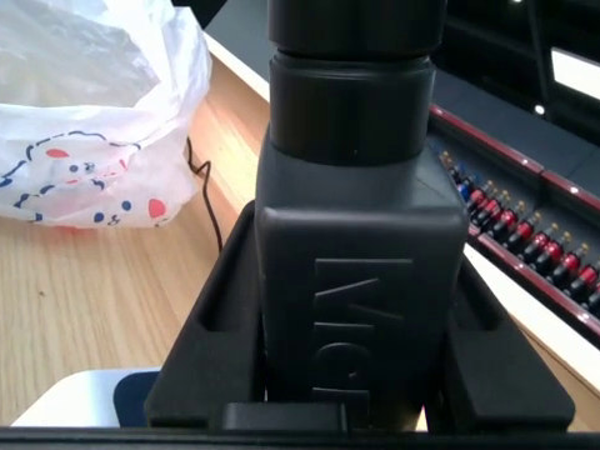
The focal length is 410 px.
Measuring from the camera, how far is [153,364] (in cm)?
22.7

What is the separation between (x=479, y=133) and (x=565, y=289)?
33.94 inches

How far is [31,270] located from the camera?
0.220 m

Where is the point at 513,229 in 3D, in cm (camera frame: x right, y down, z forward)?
(96.5, 2.0, 183.1)

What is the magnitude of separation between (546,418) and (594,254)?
1.977m

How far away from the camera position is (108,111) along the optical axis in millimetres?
227

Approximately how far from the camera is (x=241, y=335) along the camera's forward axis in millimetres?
77

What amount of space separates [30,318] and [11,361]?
0.030 meters

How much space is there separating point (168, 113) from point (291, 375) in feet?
0.670

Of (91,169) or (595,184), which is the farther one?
(595,184)

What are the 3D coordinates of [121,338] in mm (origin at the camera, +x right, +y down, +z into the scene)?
(-98, 63, 226)

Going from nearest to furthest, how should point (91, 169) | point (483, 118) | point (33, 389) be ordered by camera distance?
1. point (33, 389)
2. point (91, 169)
3. point (483, 118)

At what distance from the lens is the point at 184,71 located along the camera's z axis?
0.824 feet

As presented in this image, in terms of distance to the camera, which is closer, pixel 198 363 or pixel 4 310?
pixel 198 363

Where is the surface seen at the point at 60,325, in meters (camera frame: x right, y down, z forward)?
(-0.119, 0.050, 0.203)

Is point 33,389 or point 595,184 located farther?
point 595,184

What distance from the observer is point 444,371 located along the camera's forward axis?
78 millimetres

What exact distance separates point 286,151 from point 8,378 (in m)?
0.160

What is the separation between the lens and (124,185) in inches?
11.23

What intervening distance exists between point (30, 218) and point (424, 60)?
0.243 metres

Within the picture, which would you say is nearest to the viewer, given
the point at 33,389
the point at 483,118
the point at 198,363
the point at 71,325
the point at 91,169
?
the point at 198,363

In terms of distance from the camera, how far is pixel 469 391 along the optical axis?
2.68 inches

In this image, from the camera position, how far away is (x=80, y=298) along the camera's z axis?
0.229m
